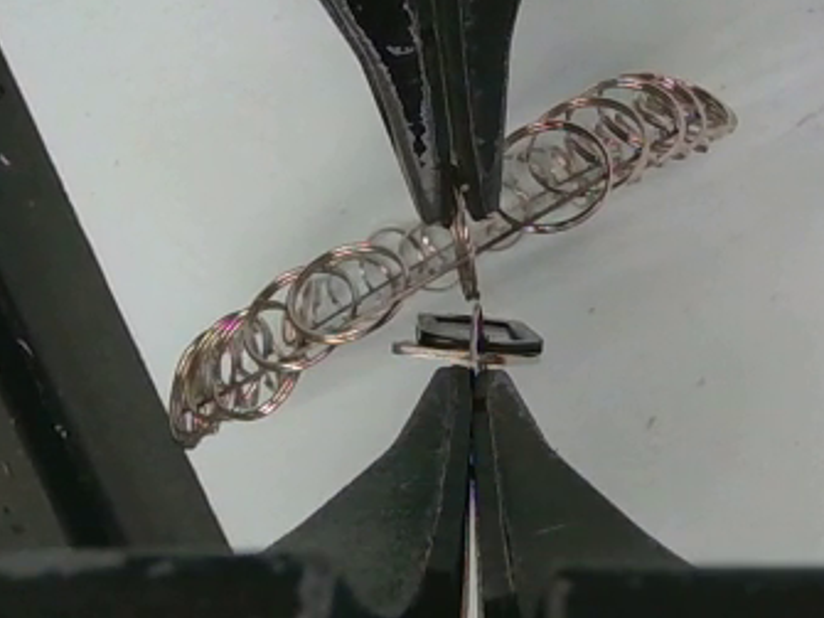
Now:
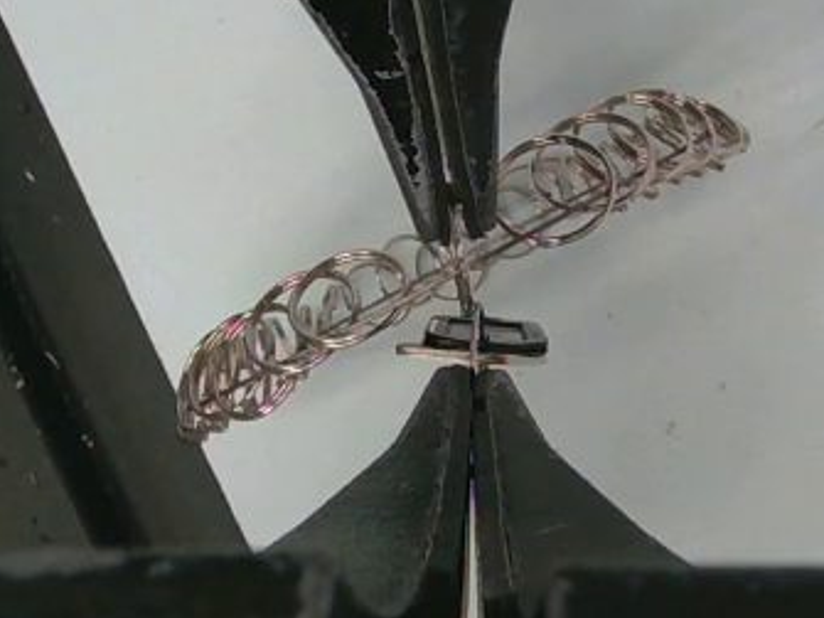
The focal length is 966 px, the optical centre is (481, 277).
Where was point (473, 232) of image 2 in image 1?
[476, 214]
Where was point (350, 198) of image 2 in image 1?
[333, 193]
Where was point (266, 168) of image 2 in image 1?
[248, 156]
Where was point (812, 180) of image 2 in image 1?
[795, 178]
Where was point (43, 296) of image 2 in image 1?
[17, 283]
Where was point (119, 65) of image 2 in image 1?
[98, 48]
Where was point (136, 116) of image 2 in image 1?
[115, 101]
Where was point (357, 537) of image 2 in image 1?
on the gripper
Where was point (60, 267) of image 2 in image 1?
[35, 253]
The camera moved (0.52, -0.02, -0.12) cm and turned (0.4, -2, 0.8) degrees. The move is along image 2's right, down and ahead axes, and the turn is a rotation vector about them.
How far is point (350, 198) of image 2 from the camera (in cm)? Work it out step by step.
Match in image 1: (333, 193)
Lens distortion: small
With the camera's turn undone = (333, 193) rotated by (-0.4, 2, -0.8) degrees = (366, 202)
Shift in x = 366 - 350 = 16 px
Pixels from centre = 366 - 481 = -115 px
Depth = (focal length * move right - pixels from centre * move ahead) / shift = (966 * 0.52 - (-115) * (-0.12)) / 16 = (502.32 - 13.8) / 16 = 488.52 / 16 = 30.5 cm
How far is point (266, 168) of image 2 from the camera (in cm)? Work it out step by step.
Match in image 1: (248, 156)
Lens distortion: small
With the camera's turn undone = (248, 156) rotated by (-0.4, 2, -0.8) degrees = (282, 167)
Shift in x = 282 - 266 = 16 px
Pixels from centre = 282 - 481 = -199 px
Depth = (focal length * move right - pixels from centre * move ahead) / shift = (966 * 0.52 - (-199) * (-0.12)) / 16 = (502.32 - 23.88) / 16 = 478.44 / 16 = 29.9 cm
